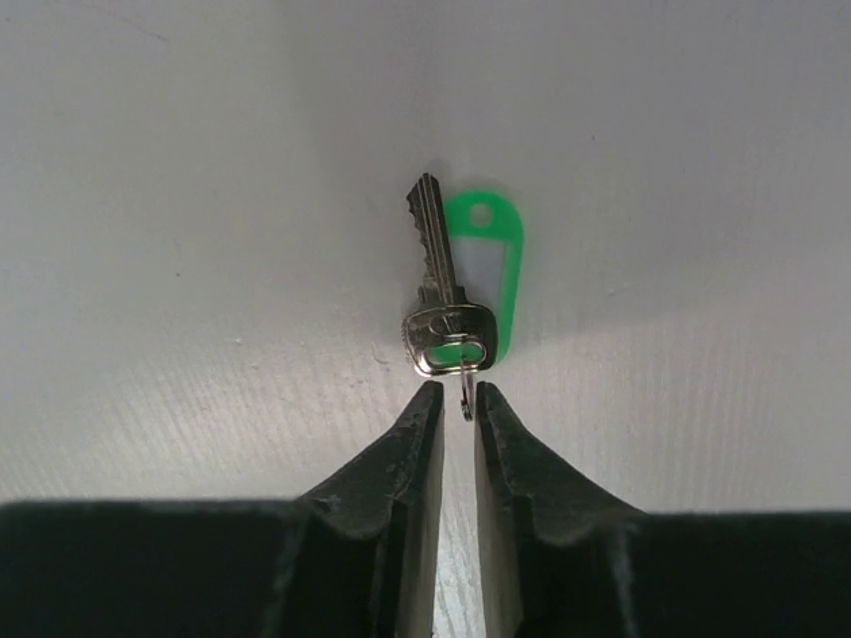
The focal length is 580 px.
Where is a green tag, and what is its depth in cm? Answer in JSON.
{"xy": [485, 223], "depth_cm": 14.3}
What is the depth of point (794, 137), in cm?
13.9
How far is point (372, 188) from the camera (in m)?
0.14
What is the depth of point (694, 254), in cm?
15.1
